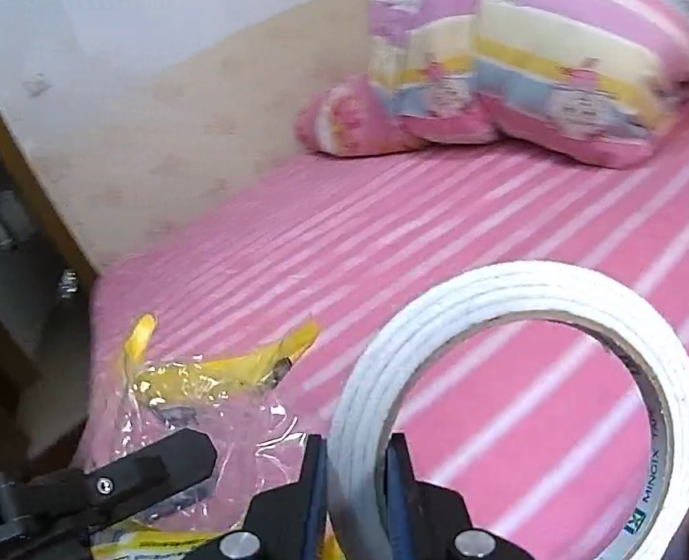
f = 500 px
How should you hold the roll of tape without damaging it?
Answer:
Grip the ring firmly across its wall, but not so hard that you crush the cardboard core.
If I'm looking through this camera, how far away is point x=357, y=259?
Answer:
718 millimetres.
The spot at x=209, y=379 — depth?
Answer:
176 millimetres.
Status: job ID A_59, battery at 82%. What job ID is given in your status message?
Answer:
A_59
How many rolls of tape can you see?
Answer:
There is one roll of tape.
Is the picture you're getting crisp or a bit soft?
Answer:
The picture is a bit soft, with fine details on the pillows blurred.
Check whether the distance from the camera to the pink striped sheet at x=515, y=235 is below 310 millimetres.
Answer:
No.
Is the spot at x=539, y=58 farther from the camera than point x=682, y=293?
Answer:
Yes.
